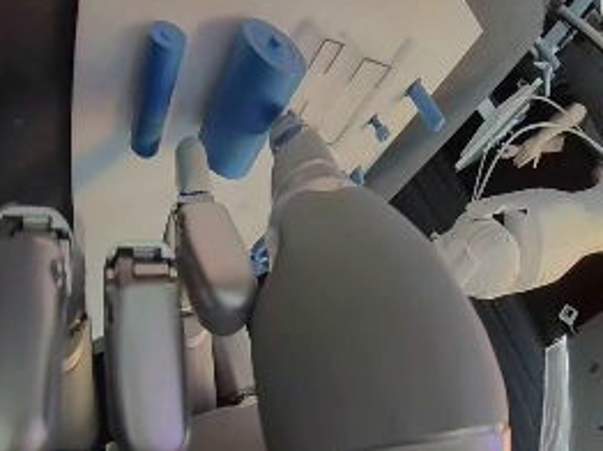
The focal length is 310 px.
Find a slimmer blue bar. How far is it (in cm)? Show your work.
Pixel: (159, 83)
Edge pixels: (144, 157), (169, 24)
Apparent span = √((169 − 144)² + (157 − 24)²) = 135 px
Real span ≈ 4.9 cm
Depth = focal length × real span ÷ apparent span = 310 × 4.9 ÷ 135 = 11.3 cm
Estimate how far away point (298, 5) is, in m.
0.14
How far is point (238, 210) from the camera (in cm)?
27.1
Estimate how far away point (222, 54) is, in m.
0.14
